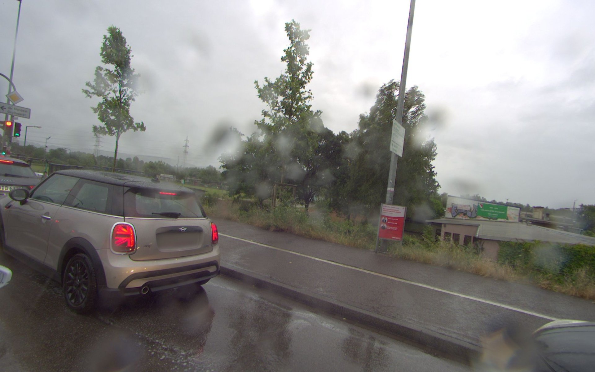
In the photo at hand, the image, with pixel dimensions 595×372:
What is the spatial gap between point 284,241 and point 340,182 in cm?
3633

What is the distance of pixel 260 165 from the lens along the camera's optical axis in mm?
43911

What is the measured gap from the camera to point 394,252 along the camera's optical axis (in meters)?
7.67

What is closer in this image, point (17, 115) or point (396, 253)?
point (396, 253)

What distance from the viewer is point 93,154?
2090cm

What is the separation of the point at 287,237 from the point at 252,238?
1.20 m

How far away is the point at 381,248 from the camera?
8.13 metres

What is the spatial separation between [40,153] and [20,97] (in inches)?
130

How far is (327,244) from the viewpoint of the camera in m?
8.38

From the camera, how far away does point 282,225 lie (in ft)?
32.1

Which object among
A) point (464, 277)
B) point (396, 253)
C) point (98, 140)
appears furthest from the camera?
point (98, 140)

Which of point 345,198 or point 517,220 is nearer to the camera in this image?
point 345,198

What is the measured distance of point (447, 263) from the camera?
730 centimetres

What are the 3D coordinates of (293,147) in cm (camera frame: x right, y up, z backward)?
(-18, 164, -1104)

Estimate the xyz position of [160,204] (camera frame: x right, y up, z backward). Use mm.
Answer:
(-1875, -129, -4127)

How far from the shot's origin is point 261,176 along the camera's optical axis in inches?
1918

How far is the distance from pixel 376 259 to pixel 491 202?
5026 cm

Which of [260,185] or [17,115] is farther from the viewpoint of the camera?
[260,185]

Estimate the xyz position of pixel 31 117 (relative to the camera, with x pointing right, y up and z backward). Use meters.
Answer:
(-16.52, 4.57, -18.90)

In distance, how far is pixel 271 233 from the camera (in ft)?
30.2

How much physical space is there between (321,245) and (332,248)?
12.1 inches

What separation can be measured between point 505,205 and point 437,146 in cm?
2355

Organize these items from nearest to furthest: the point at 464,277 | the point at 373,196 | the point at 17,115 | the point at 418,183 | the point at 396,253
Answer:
the point at 464,277 < the point at 396,253 < the point at 17,115 < the point at 373,196 < the point at 418,183
